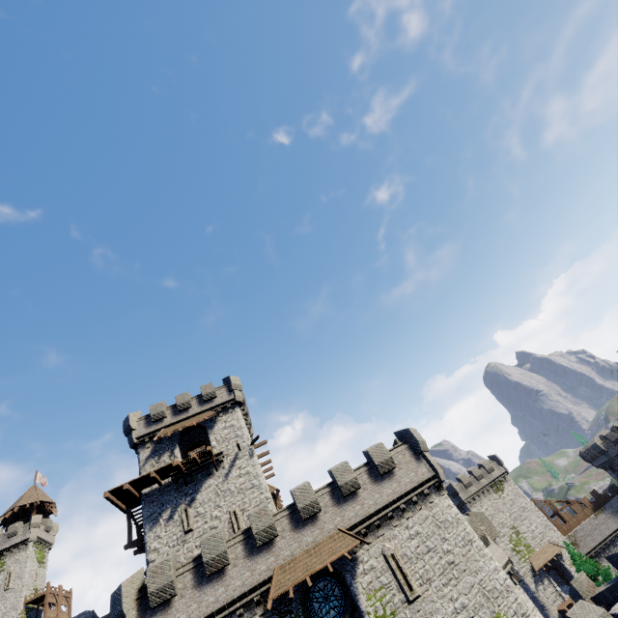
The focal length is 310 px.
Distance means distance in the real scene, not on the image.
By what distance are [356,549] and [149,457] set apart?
795 inches

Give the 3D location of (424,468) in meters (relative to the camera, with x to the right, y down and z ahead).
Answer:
(8.16, 11.31, 21.86)

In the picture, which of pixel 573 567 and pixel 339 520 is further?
pixel 573 567

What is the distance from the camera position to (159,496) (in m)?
26.0

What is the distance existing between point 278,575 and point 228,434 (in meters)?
14.3

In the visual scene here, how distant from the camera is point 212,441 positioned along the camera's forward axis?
2927cm

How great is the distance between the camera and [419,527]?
19594 mm

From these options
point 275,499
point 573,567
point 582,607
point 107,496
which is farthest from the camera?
point 573,567

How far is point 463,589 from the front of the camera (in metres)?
17.4

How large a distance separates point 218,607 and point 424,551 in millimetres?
12102

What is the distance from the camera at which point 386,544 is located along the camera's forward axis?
62.2ft

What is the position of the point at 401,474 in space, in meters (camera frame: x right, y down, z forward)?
(6.44, 11.57, 21.59)

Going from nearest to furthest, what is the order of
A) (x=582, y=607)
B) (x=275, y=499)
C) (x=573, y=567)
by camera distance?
(x=582, y=607)
(x=275, y=499)
(x=573, y=567)

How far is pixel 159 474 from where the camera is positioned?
26172mm

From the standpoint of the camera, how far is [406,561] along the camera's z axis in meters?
18.4

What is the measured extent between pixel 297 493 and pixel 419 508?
8.04 metres

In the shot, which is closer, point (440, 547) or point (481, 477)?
point (440, 547)

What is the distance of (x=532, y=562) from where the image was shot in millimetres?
43031

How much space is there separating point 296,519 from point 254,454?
9.94m

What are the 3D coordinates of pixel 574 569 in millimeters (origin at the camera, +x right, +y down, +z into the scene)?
(36618, 35951, 42688)

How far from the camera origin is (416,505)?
20438 millimetres

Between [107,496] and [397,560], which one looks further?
[107,496]

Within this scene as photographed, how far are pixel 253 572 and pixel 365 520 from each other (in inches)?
285
